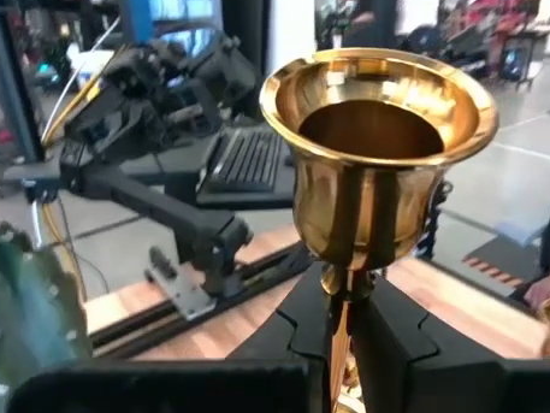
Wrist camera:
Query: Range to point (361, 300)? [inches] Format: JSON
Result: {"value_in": 3.4}
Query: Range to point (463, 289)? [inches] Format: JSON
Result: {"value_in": 27.5}
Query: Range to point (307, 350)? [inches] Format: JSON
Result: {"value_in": 2.4}
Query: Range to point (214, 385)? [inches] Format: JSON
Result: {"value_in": 1.4}
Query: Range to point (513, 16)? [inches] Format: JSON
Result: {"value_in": 156.3}
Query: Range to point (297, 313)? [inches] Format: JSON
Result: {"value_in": 2.9}
